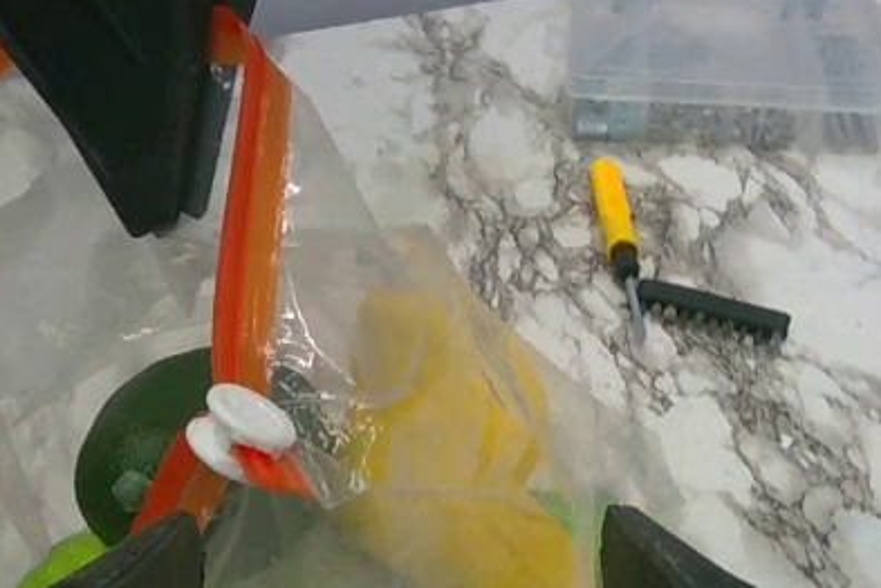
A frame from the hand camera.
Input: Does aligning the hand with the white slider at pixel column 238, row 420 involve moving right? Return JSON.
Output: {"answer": false}
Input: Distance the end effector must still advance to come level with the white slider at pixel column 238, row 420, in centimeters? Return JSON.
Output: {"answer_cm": 0.8}
